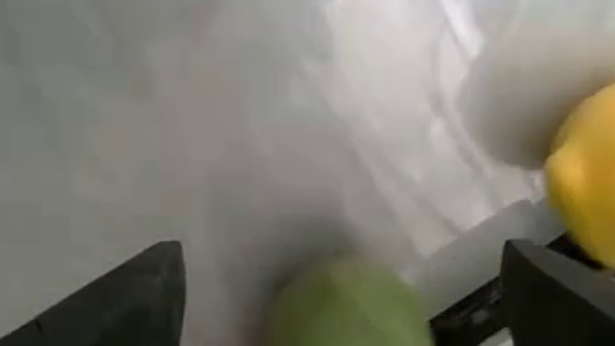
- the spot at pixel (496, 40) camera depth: 6 in
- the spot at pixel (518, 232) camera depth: 7 in
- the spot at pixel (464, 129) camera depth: 7 in
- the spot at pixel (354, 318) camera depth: 6 in
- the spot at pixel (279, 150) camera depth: 6 in
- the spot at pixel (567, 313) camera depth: 3 in
